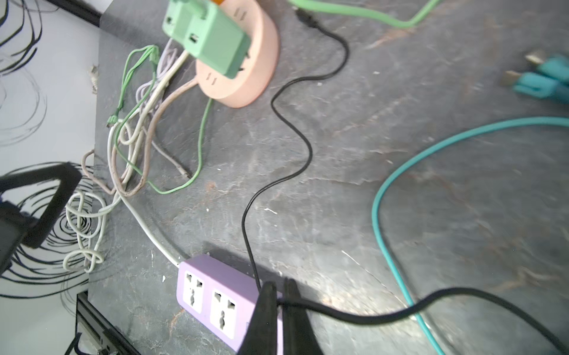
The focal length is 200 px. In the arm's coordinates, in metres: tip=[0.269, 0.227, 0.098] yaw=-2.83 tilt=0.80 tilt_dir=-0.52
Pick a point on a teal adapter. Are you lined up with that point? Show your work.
Teal adapter: at (212, 37)
Where the gripper would land, going straight down: (335, 248)
Gap right in the picture ~ -0.071 m
Gap up in the picture ~ 0.161 m
Picture right, in the arm's axes = (cos(yaw), sin(yaw)) = (cos(-2.83), sin(-2.83)) = (-0.952, -0.307)
Picture up, in the arm's axes = (-sin(yaw), cos(yaw)) = (0.307, -0.952)
Move = gap right * picture right + gap up * picture up = -0.071 * (-0.952, -0.307) + 0.161 * (0.307, -0.952) = (0.117, -0.131) m
Target = tip + move = (0.269, 0.227) + (0.117, -0.131) = (0.386, 0.096) m
Length of the move = sqrt(0.117**2 + (-0.131)**2) = 0.176 m
Lined up (within 0.02 m)? 0.176 >= 0.02, so no
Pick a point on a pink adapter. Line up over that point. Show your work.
Pink adapter: at (238, 91)
Where the gripper would land, going straight down: (335, 248)
Gap right in the picture ~ -0.085 m
Gap up in the picture ~ 0.140 m
Picture right, in the arm's axes = (cos(yaw), sin(yaw)) = (cos(-2.83), sin(-2.83)) = (-0.952, -0.307)
Picture up, in the arm's axes = (-sin(yaw), cos(yaw)) = (0.307, -0.952)
Move = gap right * picture right + gap up * picture up = -0.085 * (-0.952, -0.307) + 0.140 * (0.307, -0.952) = (0.124, -0.107) m
Target = tip + move = (0.269, 0.227) + (0.124, -0.107) = (0.393, 0.120) m
Length of the move = sqrt(0.124**2 + (-0.107)**2) = 0.164 m
Lined up to begin with (within 0.02 m)? 0.164 >= 0.02, so no
